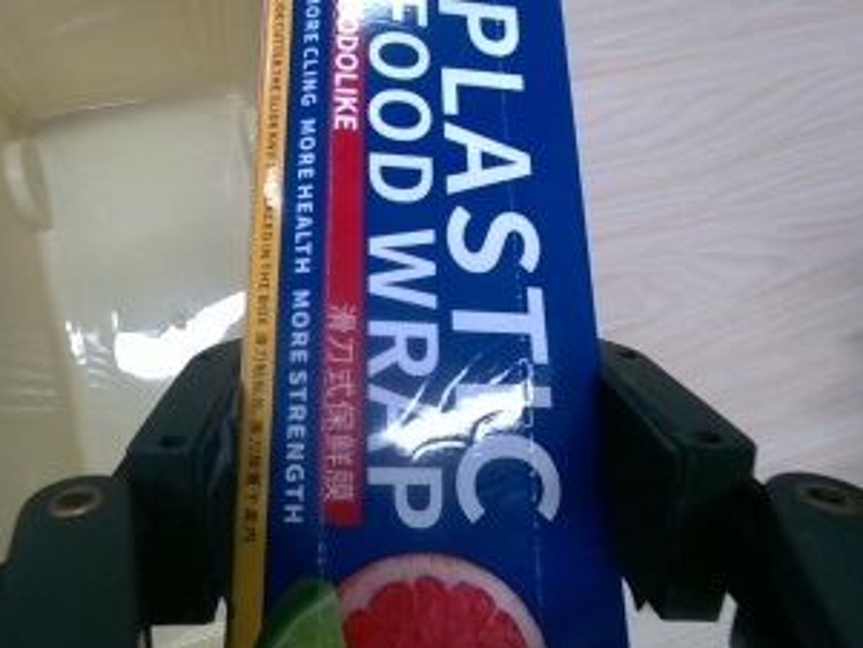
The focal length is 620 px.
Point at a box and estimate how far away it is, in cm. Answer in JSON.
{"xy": [425, 577], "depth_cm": 8.1}
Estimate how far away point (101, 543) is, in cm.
6.0
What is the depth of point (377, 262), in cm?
9.6
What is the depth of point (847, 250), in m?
0.46
